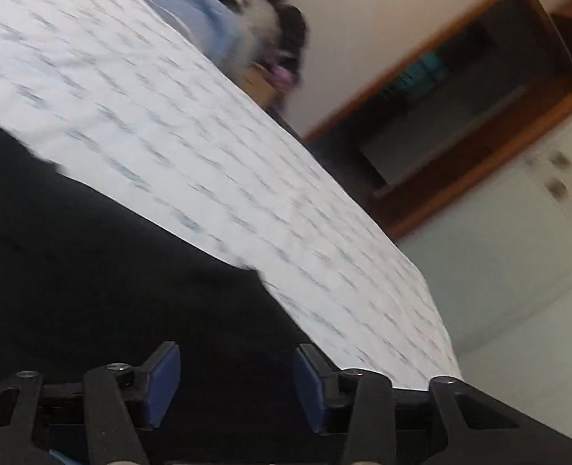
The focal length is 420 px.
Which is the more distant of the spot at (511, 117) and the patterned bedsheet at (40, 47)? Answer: That's the spot at (511, 117).
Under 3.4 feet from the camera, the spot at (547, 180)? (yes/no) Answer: No.
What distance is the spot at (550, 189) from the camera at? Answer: The depth is 4.5 feet.
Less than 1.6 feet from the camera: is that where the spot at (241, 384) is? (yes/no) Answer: Yes.
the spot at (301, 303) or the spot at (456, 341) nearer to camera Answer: The spot at (301, 303) is nearer the lens.
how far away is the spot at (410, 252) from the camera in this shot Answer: Somewhere near 6.0 feet.
